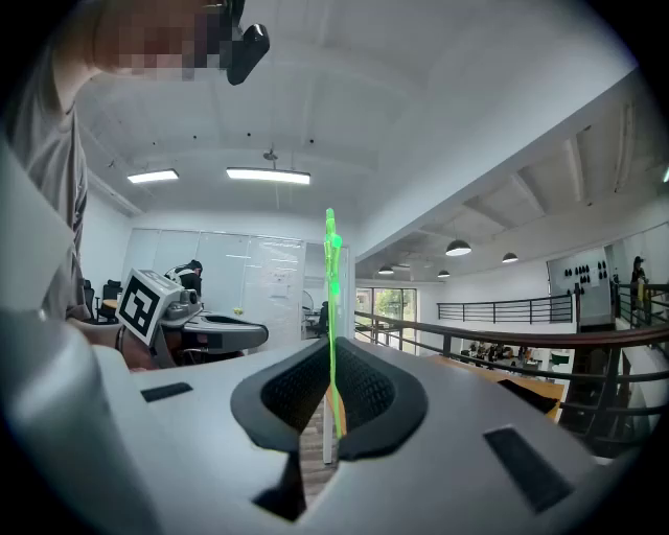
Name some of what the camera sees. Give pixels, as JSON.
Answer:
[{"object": "thin green star stick", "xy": [331, 315]}]

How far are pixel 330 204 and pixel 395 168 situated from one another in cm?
174.9

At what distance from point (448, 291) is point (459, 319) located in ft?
4.848

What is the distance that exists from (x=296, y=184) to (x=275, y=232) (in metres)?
1.197

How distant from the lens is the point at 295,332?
109.91 inches

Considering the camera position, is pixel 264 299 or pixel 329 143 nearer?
pixel 329 143

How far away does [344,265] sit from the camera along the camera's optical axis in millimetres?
3372

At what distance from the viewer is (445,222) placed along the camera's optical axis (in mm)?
4205

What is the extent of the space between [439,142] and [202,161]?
4006 mm

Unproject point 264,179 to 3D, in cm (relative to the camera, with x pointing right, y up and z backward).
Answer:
(-101.7, 122.1, -200.3)

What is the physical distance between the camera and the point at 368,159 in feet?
8.633

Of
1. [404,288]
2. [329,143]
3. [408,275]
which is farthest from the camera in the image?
[404,288]

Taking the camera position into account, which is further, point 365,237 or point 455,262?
point 455,262

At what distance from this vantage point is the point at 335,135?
2194 millimetres

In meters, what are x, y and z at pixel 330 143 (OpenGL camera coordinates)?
(-0.085, 2.080, -2.341)

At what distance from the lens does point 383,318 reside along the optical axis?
7.662 ft

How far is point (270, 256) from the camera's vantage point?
296.5cm

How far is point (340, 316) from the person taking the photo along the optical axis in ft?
10.756
